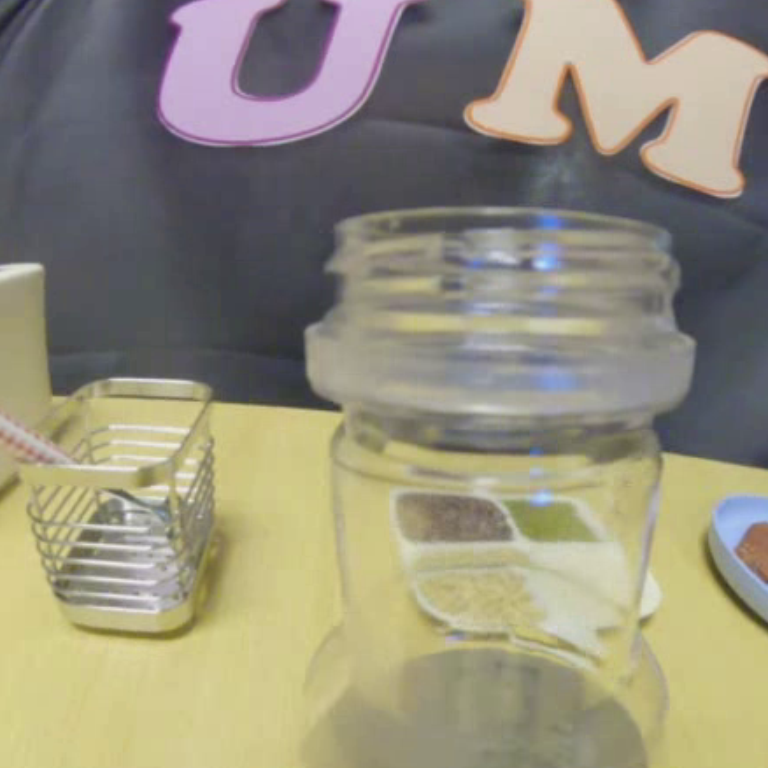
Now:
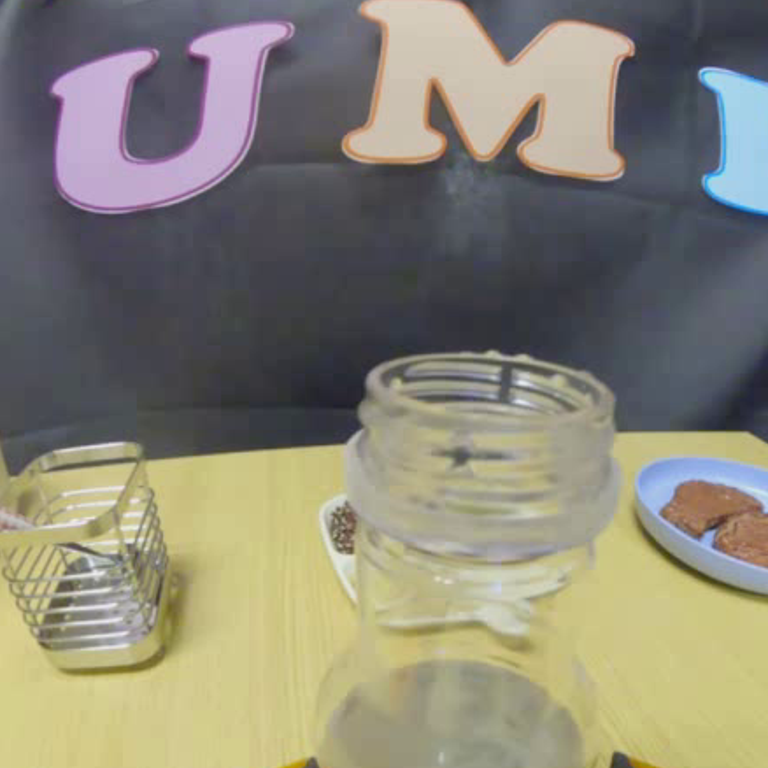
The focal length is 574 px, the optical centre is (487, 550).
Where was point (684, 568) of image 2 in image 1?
[751, 615]
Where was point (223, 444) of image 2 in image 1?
[282, 401]
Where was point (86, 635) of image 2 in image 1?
[110, 593]
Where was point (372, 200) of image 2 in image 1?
[484, 175]
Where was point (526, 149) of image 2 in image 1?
[650, 151]
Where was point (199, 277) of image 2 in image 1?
[292, 225]
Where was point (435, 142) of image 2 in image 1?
[560, 127]
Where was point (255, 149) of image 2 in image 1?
[372, 103]
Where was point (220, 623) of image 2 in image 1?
[261, 598]
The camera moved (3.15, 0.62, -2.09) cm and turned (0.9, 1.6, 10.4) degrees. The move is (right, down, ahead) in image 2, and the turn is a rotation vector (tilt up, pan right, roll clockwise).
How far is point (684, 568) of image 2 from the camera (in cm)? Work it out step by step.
Same point in image 1: (751, 615)
Lens distortion: too large to triangulate
Depth by eye ≈ 35.1 cm
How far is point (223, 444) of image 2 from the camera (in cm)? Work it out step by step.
Same point in image 1: (282, 401)
Lens distortion: too large to triangulate
Depth by eye ≈ 58.2 cm
